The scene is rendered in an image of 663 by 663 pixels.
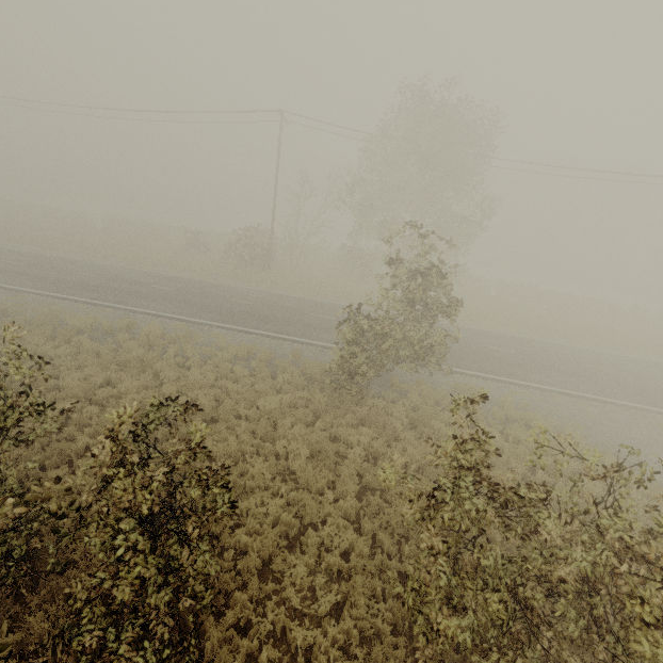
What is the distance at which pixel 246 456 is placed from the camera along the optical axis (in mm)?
8833

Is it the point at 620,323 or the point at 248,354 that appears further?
the point at 620,323

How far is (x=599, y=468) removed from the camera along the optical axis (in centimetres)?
1005

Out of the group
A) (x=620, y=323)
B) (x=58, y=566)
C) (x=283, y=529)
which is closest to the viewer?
(x=58, y=566)

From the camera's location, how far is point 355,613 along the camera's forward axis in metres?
5.97

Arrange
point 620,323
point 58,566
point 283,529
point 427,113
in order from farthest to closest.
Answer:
1. point 620,323
2. point 427,113
3. point 283,529
4. point 58,566

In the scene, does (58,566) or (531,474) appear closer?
(58,566)

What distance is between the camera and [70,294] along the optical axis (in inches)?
703

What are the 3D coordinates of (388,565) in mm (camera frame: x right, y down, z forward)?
(1147, 4718, 6913)

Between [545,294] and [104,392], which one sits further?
[545,294]

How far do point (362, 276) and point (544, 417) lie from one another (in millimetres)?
18782

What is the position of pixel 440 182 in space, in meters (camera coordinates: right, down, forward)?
(7.15, -9.74, 22.31)

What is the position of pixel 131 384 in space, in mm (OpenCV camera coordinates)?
(-6413, 1691, 10926)

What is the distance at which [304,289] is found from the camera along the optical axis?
25989 millimetres

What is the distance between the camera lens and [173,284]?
21.7 meters

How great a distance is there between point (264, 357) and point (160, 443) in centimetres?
552

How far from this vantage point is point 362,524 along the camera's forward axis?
7639mm

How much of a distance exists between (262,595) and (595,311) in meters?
34.0

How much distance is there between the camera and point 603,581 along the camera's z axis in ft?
14.5
